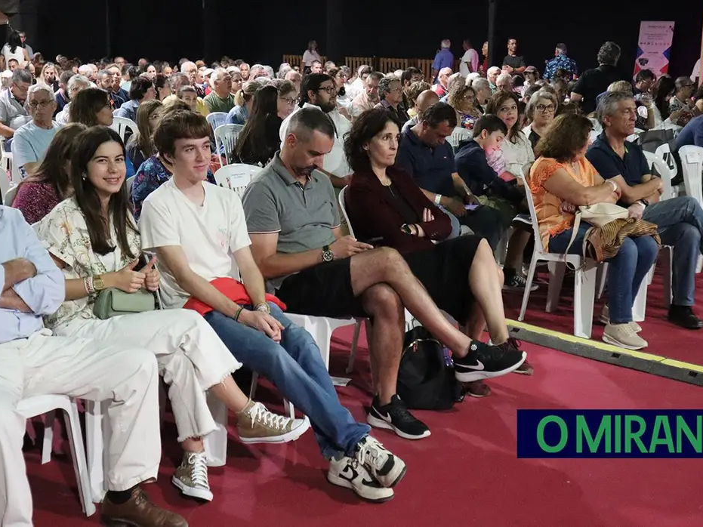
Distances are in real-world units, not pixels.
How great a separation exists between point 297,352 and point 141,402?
2.01 ft

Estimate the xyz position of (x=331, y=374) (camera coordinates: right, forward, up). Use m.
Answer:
(-0.08, 3.76, -0.46)

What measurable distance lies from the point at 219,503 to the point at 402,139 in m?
2.64

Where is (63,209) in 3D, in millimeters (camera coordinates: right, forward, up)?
(-896, 2790, 168)

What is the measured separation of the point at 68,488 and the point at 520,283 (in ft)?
10.3

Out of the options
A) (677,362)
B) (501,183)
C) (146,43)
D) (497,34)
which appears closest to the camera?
(677,362)

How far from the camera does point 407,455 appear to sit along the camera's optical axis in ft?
9.83

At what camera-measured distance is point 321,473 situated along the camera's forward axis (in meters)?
2.85

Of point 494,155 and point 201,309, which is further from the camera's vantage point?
point 494,155

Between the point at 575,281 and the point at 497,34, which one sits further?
the point at 497,34

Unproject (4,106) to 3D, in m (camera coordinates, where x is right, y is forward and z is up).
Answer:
(-2.80, 7.25, 1.27)

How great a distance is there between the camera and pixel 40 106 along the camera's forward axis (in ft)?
16.1

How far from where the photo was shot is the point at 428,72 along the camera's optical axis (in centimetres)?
1861

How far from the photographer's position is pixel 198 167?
9.66 feet

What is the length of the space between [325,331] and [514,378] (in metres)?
0.90

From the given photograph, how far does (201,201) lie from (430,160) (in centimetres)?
203

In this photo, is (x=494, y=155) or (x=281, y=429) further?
(x=494, y=155)

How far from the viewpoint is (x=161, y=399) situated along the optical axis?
3.18m

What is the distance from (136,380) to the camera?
7.89ft

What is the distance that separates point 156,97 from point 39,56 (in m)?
9.85

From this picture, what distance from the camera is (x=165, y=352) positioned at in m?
2.57

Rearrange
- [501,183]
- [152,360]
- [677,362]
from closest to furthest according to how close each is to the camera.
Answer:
1. [152,360]
2. [677,362]
3. [501,183]

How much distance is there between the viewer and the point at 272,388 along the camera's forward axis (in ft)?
11.8
